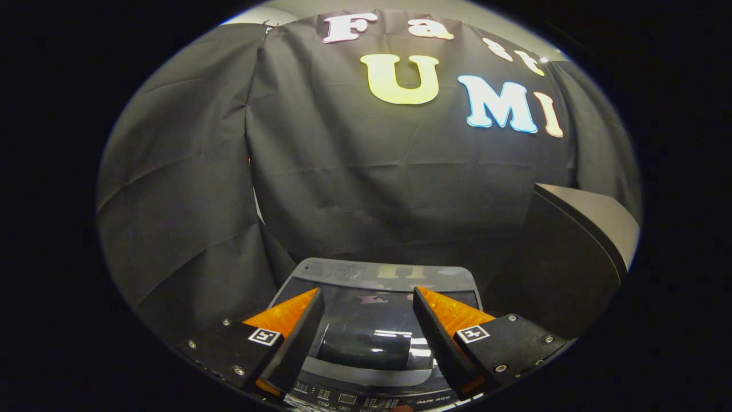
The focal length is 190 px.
the point at (237,102) camera depth: 344 millimetres
the point at (410,256) distance from viewpoint: 602 millimetres
the point at (233,221) camera range: 447 millimetres
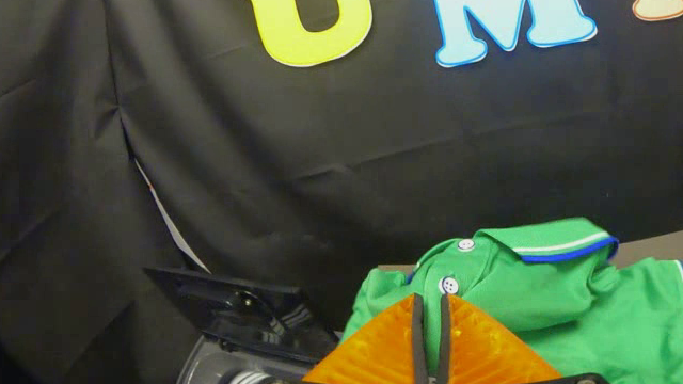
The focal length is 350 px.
the point at (559,315) camera depth: 123 millimetres
the point at (359,237) distance from viewpoint: 930 millimetres
the point at (398,89) camera range: 738 millimetres
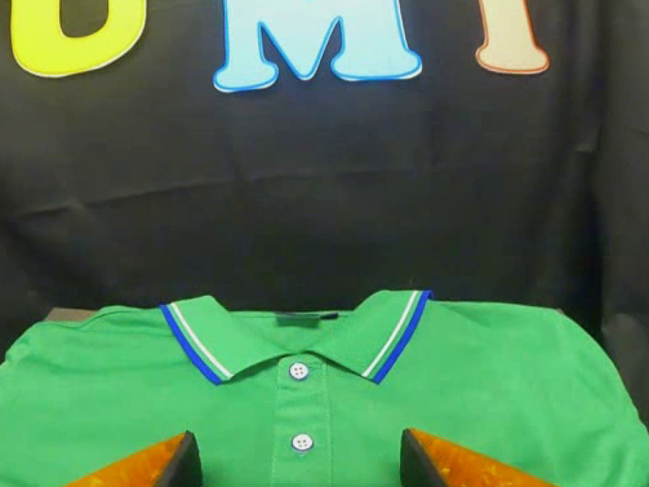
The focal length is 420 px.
the point at (234,454) camera depth: 157 millimetres
the point at (519,58) distance from viewpoint: 651 millimetres
the point at (99,268) camera range: 743 millimetres
